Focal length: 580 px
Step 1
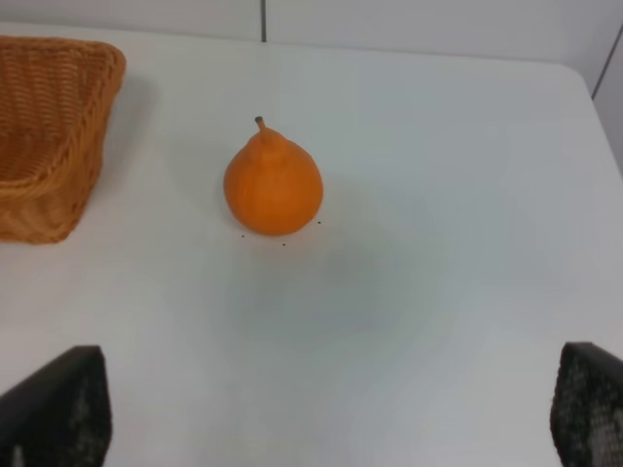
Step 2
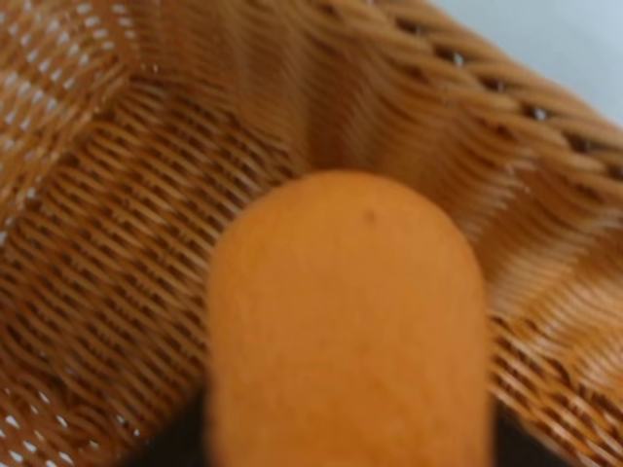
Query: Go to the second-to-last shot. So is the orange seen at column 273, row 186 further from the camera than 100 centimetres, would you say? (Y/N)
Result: N.
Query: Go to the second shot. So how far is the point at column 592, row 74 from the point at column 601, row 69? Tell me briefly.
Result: That's roughly 0.4 centimetres.
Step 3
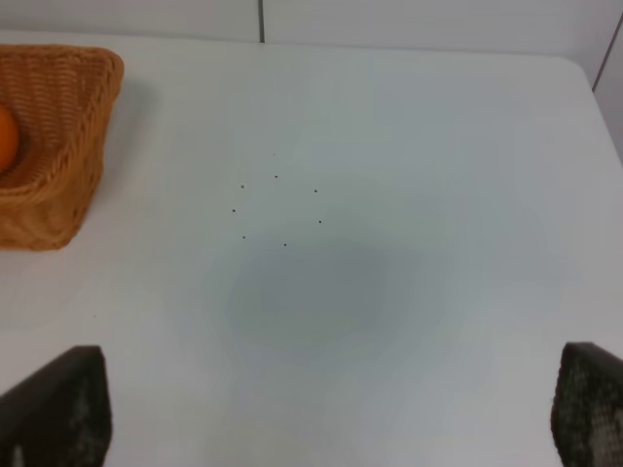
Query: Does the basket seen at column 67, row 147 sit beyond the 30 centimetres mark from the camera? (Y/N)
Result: Y.
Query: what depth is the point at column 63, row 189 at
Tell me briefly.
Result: Roughly 42.9 centimetres.
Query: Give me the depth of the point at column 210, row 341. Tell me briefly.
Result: 42.7 centimetres.
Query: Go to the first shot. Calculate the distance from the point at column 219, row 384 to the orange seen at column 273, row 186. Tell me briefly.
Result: Estimated: 15.0 centimetres.
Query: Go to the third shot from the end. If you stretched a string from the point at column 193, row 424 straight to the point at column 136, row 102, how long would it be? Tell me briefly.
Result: Close to 36.8 centimetres.
